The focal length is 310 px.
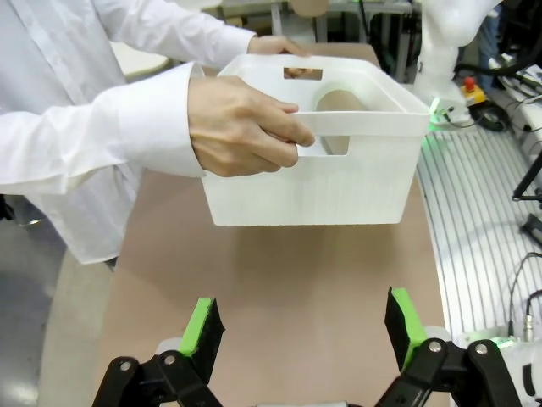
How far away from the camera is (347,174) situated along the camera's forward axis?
0.332 meters

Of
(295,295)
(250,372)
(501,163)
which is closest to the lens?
(250,372)

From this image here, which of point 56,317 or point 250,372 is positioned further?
point 56,317

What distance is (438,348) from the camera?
0.083 m

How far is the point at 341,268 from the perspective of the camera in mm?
501

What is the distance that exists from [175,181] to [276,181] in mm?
380

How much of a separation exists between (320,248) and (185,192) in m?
0.303

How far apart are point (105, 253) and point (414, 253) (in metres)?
0.665

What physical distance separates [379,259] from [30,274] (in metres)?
2.159

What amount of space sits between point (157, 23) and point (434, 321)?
72.1 cm

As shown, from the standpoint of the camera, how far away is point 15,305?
4.835 ft

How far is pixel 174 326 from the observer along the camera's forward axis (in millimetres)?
476

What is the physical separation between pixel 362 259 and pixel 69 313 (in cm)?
169.9

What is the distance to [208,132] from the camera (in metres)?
0.230

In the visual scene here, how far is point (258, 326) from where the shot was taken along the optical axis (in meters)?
0.464

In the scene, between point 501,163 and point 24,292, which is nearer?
point 501,163

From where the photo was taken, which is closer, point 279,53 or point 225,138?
point 225,138

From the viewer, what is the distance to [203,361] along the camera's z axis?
0.340ft

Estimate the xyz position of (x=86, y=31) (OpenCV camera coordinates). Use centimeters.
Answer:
(-34.8, -33.3, 43.6)

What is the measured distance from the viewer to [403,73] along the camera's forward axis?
1883 mm

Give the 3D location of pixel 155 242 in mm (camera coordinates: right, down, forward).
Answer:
(-227, 67, 572)

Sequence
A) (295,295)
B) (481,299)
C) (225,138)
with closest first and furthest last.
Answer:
(225,138) → (295,295) → (481,299)

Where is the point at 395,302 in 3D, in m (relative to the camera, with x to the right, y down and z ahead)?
(0.052, 0.039, 0.118)
